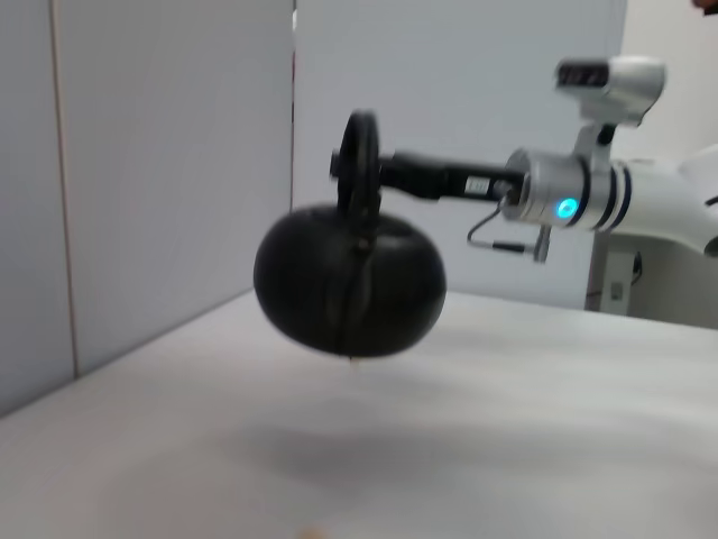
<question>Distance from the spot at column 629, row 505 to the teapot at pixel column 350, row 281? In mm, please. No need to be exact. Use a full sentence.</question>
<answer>Between the teapot at pixel column 350, row 281 and the spot at column 629, row 505, the distance is 239 mm.</answer>
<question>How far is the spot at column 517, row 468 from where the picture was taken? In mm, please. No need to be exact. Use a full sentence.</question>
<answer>In this image, the depth of the spot at column 517, row 468 is roughly 492 mm.</answer>
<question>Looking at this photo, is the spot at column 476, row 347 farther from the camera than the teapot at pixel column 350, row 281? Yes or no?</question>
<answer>yes</answer>
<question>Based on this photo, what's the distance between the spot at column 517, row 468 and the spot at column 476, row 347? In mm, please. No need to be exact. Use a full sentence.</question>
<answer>The 3D distance between the spot at column 517, row 468 and the spot at column 476, row 347 comes to 234 mm.</answer>
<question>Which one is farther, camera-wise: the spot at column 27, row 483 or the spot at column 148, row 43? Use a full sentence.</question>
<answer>Depth comparison of the spot at column 27, row 483 and the spot at column 148, row 43: the farther is the spot at column 148, row 43.</answer>
